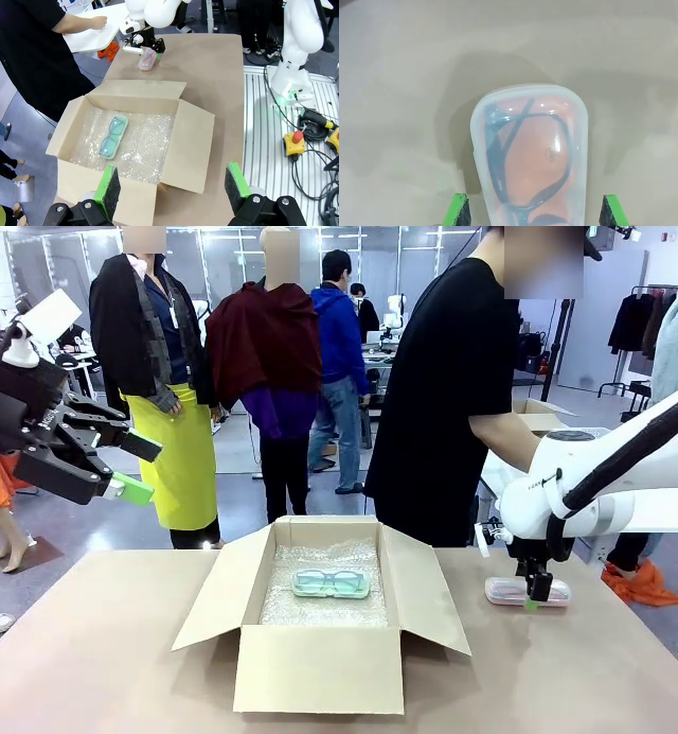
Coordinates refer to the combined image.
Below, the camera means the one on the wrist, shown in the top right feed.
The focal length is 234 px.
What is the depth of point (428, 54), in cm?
11.8
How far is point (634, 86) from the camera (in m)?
0.14
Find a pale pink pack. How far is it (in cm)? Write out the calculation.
Location: (530, 178)
Opposite edges: (480, 183), (586, 183)
Size in pixels = 586 - 480 = 106 px
Real size ≈ 7.3 cm
Distance = focal length * real size / size in pixels = 234 * 7.3 / 106 = 16.1 cm
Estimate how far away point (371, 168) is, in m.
0.14
